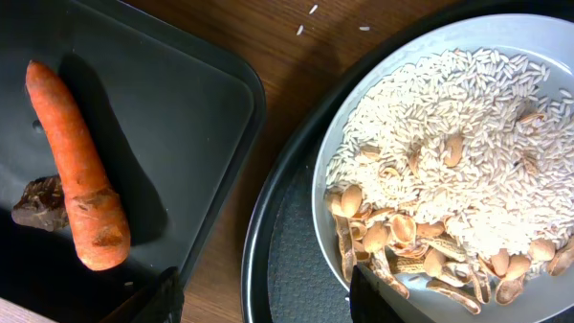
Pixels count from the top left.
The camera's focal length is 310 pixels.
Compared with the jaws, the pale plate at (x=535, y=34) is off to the right.
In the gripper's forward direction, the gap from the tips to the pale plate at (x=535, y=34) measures 4.3 in.
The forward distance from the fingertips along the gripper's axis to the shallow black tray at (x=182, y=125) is 4.7 in.
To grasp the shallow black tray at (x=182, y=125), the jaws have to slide left.
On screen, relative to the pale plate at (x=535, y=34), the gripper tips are lower.
